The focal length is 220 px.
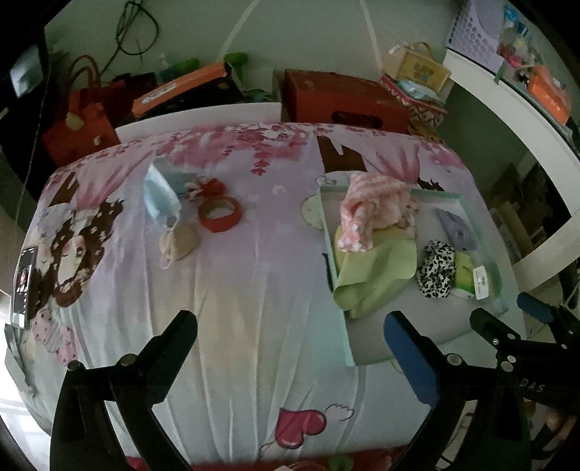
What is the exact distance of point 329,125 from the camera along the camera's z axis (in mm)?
429

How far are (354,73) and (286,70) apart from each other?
0.241 meters

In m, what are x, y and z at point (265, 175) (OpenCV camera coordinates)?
(-0.036, -0.116, 0.335)

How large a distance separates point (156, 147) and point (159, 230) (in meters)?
0.220

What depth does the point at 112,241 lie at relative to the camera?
9.96 inches

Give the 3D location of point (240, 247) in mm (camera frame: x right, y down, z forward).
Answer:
(-59, -3, 270)

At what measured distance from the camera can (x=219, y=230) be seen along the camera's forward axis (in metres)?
0.277

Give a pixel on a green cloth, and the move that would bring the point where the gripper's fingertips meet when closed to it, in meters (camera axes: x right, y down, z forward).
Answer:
(373, 272), offset (0.086, -0.012, 0.084)

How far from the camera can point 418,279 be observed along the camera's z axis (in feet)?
0.819

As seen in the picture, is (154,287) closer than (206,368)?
No

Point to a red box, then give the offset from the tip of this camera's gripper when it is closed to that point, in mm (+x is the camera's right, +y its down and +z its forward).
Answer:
[344,101], offset (139, -400, 322)

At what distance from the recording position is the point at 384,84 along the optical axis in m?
0.554

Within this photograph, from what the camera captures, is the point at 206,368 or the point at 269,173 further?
the point at 269,173

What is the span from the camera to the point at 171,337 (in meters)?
0.080

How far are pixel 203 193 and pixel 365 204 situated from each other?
0.213 m

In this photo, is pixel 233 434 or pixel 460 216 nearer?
pixel 233 434

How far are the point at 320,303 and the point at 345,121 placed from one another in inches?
18.41

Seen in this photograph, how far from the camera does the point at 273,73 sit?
0.550m

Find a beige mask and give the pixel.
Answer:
[181, 241]

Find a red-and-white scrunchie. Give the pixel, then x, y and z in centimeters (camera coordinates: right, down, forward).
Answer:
(203, 187), at (-11.9, -8.7, 28.8)

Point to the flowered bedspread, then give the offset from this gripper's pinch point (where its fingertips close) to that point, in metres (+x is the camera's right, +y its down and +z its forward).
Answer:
(254, 290), offset (-0.038, 0.011, 0.114)

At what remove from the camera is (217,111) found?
39.1 cm

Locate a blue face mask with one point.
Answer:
(160, 196)
